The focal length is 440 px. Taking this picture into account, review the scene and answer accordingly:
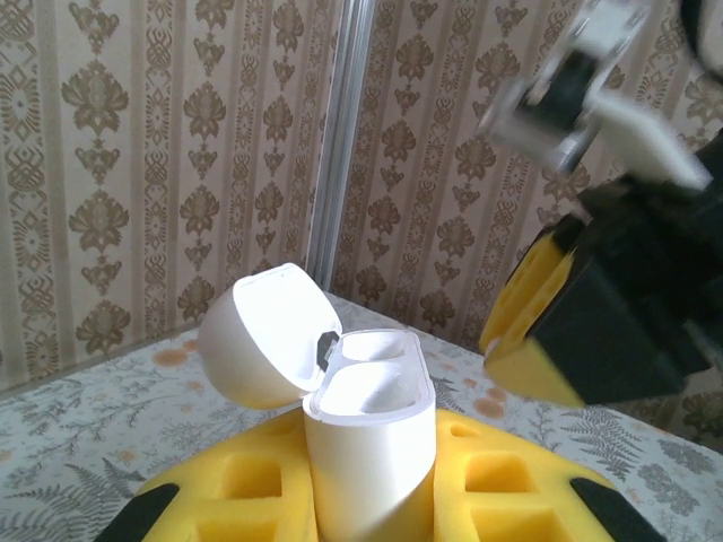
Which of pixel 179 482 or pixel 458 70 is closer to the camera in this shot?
pixel 179 482

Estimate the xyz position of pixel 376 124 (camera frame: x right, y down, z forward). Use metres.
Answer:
(0.020, -0.263, 0.787)

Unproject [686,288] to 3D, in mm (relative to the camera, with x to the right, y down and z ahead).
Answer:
(110, 6, 150)

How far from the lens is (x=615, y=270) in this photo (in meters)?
0.16

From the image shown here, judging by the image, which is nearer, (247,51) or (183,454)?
(183,454)

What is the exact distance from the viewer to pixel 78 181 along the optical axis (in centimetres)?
47.1

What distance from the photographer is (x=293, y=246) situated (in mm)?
838

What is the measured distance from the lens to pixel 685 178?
0.15m

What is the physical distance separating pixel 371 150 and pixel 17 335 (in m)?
0.59

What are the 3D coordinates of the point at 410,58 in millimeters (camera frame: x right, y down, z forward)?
(76, -357, 731)

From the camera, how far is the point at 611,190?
18.8 centimetres

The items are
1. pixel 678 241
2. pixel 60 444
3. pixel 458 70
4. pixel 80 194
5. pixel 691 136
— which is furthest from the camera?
pixel 458 70

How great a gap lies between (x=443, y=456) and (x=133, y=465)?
0.41 meters

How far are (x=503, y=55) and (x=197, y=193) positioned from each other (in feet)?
1.62

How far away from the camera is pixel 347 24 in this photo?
2.445ft

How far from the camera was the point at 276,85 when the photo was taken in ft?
2.20

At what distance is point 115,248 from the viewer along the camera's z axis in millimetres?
531

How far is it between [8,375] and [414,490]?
0.57 metres

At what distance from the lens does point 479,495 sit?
6.0 centimetres

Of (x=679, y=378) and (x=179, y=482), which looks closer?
(x=179, y=482)

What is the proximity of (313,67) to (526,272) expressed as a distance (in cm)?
63.9

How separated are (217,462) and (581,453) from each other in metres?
0.56

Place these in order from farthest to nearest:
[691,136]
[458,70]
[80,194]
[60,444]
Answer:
[458,70] > [691,136] > [80,194] > [60,444]
